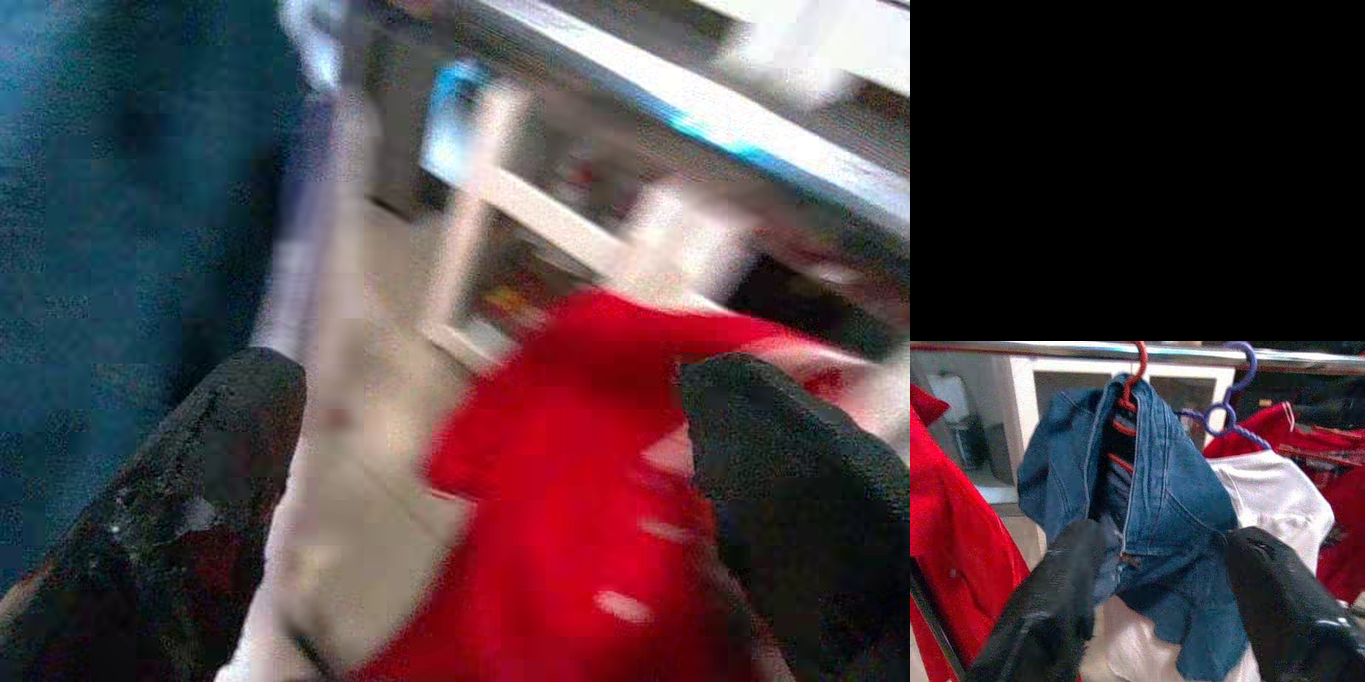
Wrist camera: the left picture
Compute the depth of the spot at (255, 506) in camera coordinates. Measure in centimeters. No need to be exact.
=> I'd say 7 cm.
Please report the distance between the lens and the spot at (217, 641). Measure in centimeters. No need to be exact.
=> Looks like 7 cm.
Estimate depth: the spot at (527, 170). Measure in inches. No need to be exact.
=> Close to 39 in.
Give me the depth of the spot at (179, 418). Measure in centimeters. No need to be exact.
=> 7 cm from the camera.
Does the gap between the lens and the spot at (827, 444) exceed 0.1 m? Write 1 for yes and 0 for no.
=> 0
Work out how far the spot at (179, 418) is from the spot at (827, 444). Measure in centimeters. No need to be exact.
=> Approximately 8 cm.
